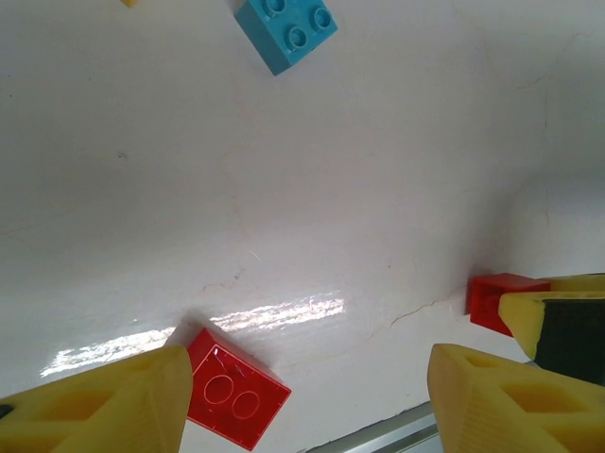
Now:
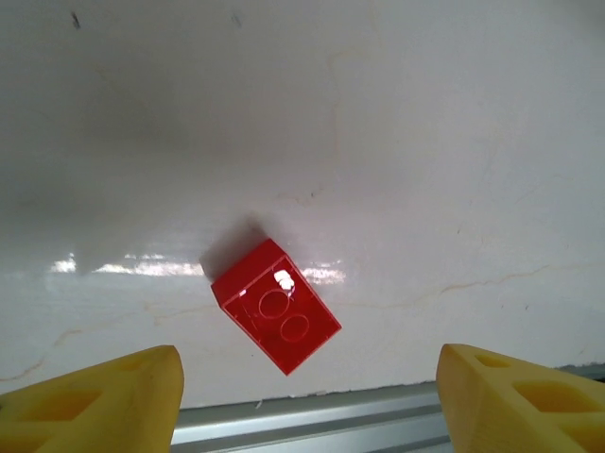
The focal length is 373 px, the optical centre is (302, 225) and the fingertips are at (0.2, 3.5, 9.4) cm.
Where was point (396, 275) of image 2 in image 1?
[341, 322]
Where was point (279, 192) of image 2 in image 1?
[204, 285]
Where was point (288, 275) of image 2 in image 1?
[224, 359]
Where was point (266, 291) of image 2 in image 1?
[208, 380]
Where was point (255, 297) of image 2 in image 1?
[200, 388]
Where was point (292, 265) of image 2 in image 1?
[225, 350]
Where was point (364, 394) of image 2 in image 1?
[347, 440]
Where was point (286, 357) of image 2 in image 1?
[245, 434]
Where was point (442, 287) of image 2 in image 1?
[391, 319]
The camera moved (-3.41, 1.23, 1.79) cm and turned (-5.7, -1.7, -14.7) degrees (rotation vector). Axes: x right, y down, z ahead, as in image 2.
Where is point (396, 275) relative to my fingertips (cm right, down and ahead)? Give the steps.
Match in image 1: (341, 322)
Lens distortion: small
Without the rotation = (341, 322) rotated by (5.7, 1.7, 14.7) degrees = (330, 292)
Parallax in x = 330 - 396 = -66 px
Pixels from centre = 330 - 302 = 28 px
Depth = (focal length * move right - pixels from centre * move ahead) / parallax = (373 * (-3.41) - 28 * 1.79) / (-66) = (-1271.93 - 50.12) / (-66) = -1322.05 / (-66) = 20.0 cm
Right of the camera = (x - centre x) * depth / focal length = (396 - 302) * 20.0 / 373 = 5.0 cm
Down from the camera = (y - centre y) * depth / focal length = (275 - 225) * 20.0 / 373 = 2.7 cm
Offset = (right, down, depth) - fingertips = (5.0, 2.7, 20.0) - (0.2, 3.5, 9.4) = (4.8, -0.8, 10.6) cm
Would the fingertips close on that exact spot? no
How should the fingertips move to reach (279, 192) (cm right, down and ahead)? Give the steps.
Match in image 1: (204, 285)
Lens distortion: small
Without the rotation = (204, 285) rotated by (5.7, 1.7, 14.7) degrees = (209, 223)
Parallax in x = 209 - 279 = -70 px
Pixels from centre = 209 - 302 = -93 px
Depth = (focal length * move right - pixels from centre * move ahead) / parallax = (373 * (-3.41) - (-93) * 1.79) / (-70) = (-1271.93 - (-166.47)) / (-70) = -1105.46 / (-70) = 15.8 cm
Right of the camera = (x - centre x) * depth / focal length = (279 - 302) * 15.8 / 373 = -1.0 cm
Down from the camera = (y - centre y) * depth / focal length = (192 - 225) * 15.8 / 373 = -1.4 cm
Offset = (right, down, depth) - fingertips = (-1.0, -1.4, 15.8) - (0.2, 3.5, 9.4) = (-1.2, -4.9, 6.4) cm
Would the fingertips close on that exact spot? no
